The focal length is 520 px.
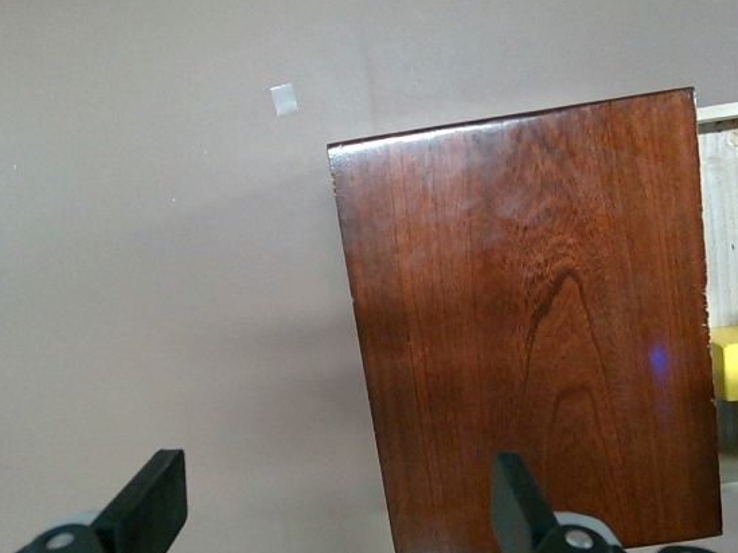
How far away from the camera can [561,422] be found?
1.284 feet

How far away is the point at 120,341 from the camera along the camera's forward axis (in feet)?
1.998

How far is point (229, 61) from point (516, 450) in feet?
1.555

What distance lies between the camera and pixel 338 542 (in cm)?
64.5

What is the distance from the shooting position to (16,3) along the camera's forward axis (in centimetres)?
54.8

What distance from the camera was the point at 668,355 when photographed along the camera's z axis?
1.248 feet

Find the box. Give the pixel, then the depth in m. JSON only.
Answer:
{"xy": [530, 330], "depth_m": 0.380}

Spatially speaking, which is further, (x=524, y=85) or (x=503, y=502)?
(x=524, y=85)

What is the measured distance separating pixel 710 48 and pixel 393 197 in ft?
1.388

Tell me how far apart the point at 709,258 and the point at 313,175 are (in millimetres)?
391

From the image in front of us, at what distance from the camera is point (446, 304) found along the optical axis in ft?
1.241

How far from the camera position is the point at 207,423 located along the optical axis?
62.3cm

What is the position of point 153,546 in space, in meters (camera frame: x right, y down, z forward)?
(-0.055, 0.069, 0.133)

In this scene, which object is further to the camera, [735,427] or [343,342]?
[343,342]

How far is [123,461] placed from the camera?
0.634m

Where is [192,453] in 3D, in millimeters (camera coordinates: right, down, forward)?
(-212, 213, 630)

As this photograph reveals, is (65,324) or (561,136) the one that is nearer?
(561,136)

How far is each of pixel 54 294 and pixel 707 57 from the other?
76.7 cm
